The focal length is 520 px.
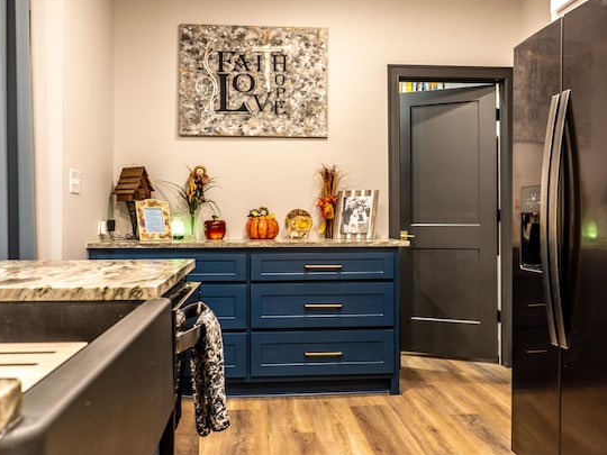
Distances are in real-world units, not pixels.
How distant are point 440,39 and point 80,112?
8.03 ft

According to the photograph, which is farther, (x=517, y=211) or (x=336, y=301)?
(x=336, y=301)

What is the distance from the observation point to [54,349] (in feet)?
3.01

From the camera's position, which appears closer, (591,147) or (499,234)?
(591,147)

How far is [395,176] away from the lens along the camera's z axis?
362 centimetres

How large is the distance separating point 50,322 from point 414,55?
10.7ft

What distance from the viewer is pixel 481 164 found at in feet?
12.4

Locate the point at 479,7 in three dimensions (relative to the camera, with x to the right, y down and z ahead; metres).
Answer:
(1.25, -1.56, 3.71)

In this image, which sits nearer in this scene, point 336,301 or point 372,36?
point 336,301

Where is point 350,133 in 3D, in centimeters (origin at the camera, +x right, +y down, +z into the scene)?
(32, -65, 361)

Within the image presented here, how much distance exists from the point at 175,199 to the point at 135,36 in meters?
1.13

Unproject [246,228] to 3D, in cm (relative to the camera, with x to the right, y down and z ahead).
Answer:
(-37, 1, 341)

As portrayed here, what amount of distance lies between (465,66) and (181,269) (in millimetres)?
2959

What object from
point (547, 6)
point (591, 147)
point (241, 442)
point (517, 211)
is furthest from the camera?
point (547, 6)

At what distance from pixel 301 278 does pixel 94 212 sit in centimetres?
126

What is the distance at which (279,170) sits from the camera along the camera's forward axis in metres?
3.55

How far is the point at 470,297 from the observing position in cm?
380

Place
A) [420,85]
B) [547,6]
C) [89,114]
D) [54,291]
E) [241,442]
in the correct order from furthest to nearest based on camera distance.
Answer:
1. [420,85]
2. [547,6]
3. [89,114]
4. [241,442]
5. [54,291]

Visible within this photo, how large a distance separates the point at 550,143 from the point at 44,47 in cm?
223

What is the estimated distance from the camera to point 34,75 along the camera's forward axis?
243 centimetres

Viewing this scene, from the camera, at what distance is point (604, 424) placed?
4.96ft

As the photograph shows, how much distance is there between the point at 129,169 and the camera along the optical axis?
3.34 m

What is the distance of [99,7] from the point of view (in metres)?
3.12
